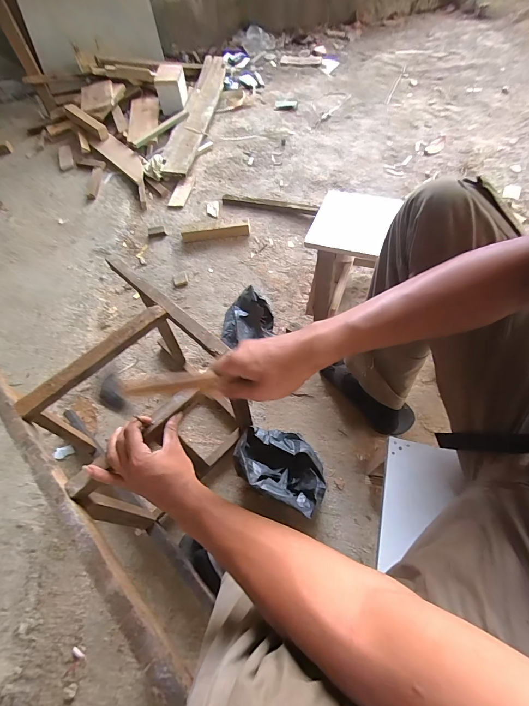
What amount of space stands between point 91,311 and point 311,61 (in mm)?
1763

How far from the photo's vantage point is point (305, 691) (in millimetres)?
204

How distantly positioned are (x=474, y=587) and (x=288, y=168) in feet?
4.566

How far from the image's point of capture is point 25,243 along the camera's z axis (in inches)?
44.02

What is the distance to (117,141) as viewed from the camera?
133.7 cm

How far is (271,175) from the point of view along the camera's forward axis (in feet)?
4.188

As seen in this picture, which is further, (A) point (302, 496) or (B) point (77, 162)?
(B) point (77, 162)

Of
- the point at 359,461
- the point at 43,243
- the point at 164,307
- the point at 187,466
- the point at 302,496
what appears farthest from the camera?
the point at 43,243

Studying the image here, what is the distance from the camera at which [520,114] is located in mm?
1370

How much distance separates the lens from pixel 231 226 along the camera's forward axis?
108.7 cm

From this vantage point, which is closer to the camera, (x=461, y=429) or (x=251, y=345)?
(x=251, y=345)

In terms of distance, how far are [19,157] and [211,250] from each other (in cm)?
108.8

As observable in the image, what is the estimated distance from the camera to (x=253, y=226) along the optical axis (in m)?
1.114

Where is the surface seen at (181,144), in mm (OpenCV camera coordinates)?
(-347, -875, 1325)

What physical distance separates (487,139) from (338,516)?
154.6 centimetres

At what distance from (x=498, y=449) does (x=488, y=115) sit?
1673 mm

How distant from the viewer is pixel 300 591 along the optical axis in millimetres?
237

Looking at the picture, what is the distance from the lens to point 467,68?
1.613m

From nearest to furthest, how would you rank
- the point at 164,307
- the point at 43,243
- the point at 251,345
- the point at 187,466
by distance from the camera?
the point at 251,345 → the point at 187,466 → the point at 164,307 → the point at 43,243

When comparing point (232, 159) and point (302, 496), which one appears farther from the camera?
point (232, 159)

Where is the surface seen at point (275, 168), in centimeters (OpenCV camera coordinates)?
(4.6, -75.6, 129.4)

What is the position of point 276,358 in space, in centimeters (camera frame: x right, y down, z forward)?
(1.2, 0.6, 32.7)

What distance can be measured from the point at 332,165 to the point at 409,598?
140.7 centimetres
